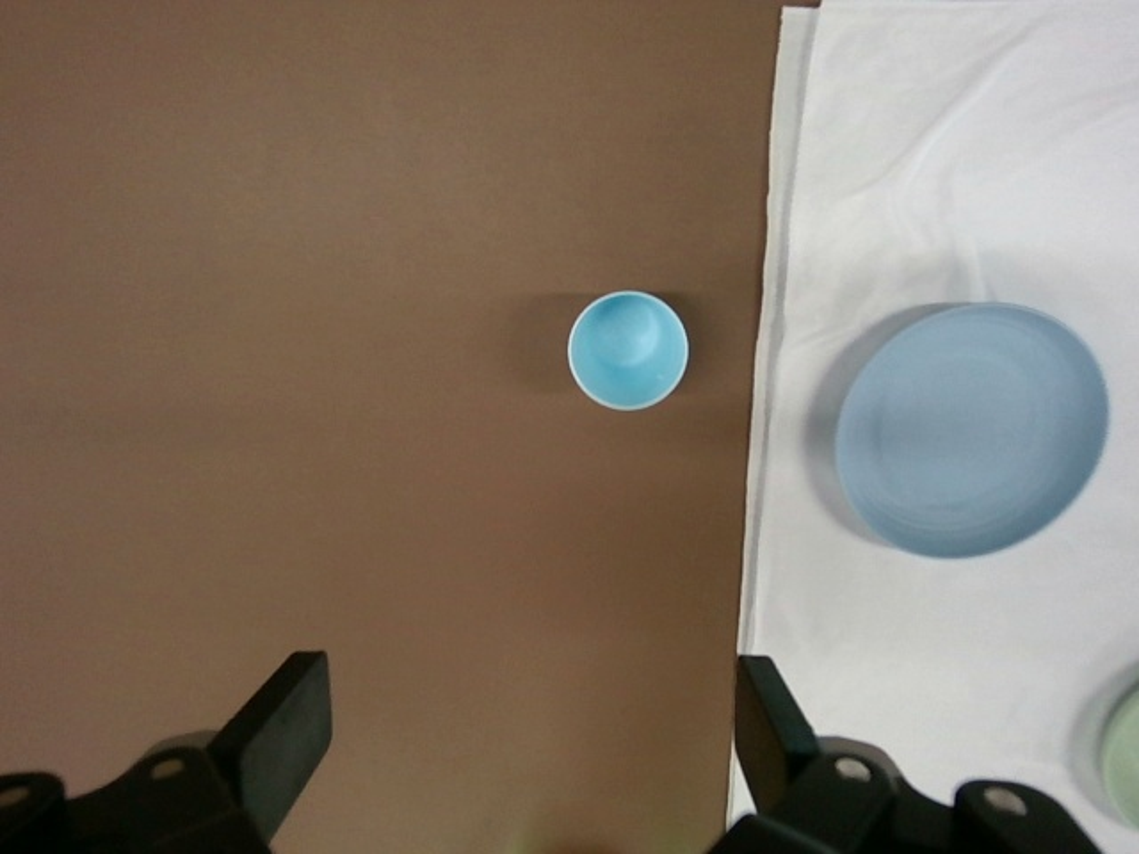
Set the gripper width for the plate @ (970, 436): how wide is it?
=> ~20.0 cm
